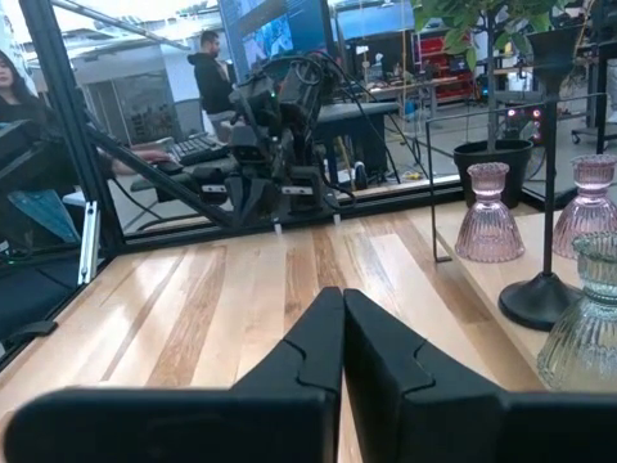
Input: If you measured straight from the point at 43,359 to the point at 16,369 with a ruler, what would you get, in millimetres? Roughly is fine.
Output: They're about 27 millimetres apart.
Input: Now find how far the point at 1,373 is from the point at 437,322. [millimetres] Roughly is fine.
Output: Looks like 477 millimetres.
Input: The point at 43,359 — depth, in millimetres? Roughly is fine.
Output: Approximately 470 millimetres.
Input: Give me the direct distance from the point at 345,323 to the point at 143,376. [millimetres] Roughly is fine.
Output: My estimate is 392 millimetres.
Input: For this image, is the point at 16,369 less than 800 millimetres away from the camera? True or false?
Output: True.
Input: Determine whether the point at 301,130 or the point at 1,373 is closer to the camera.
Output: the point at 1,373
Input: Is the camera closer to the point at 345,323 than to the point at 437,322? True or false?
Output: True.
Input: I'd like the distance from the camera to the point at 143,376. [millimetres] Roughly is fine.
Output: The depth is 413 millimetres.
